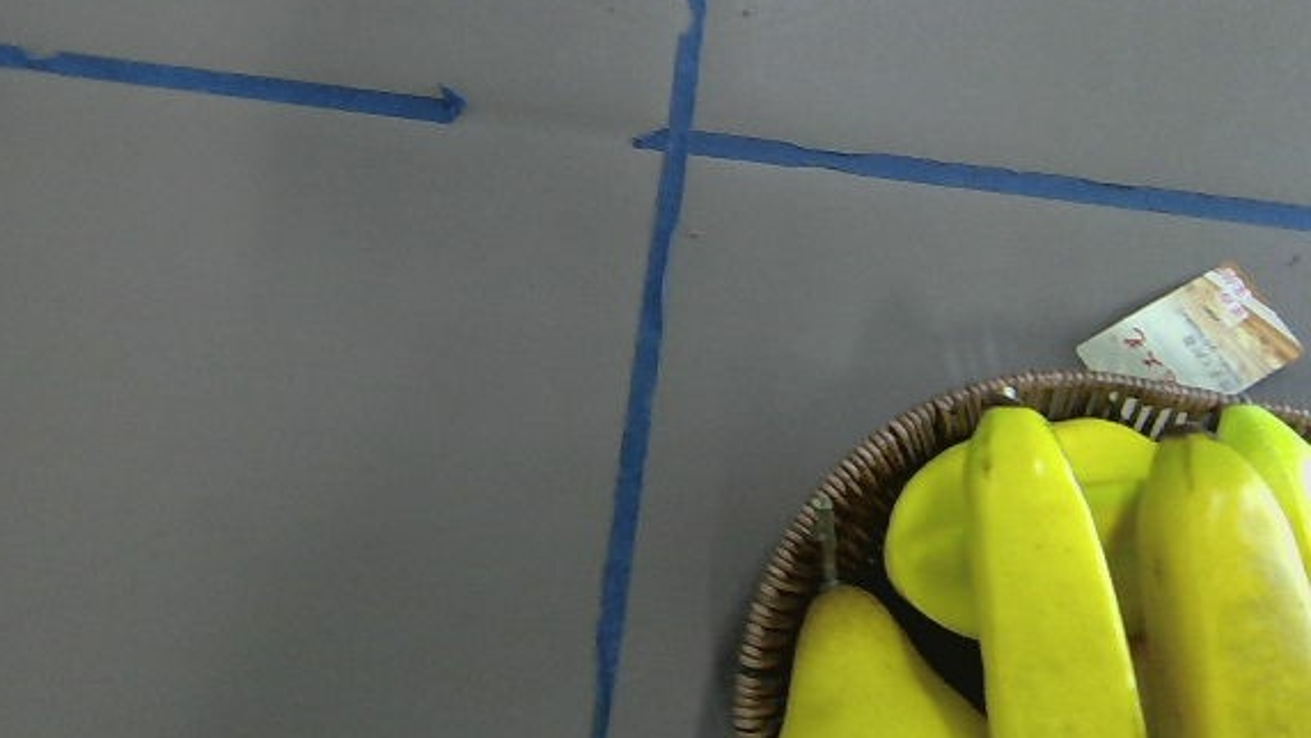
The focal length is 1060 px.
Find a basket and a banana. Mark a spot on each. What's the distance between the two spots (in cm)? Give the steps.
Basket: at (865, 482), depth: about 35.7 cm
Banana: at (1064, 709), depth: about 27.5 cm
Gap across the image: about 5.0 cm
Depth gap = 35.7 - 27.5 = 8.2 cm
Straight-line distance = sqrt(gap across the image^2 + depth gap^2) = sqrt(5.0^2 + 8.2^2) = 9.6 cm
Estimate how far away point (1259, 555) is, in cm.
28.3
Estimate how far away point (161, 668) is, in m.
0.387
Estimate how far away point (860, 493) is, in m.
0.356
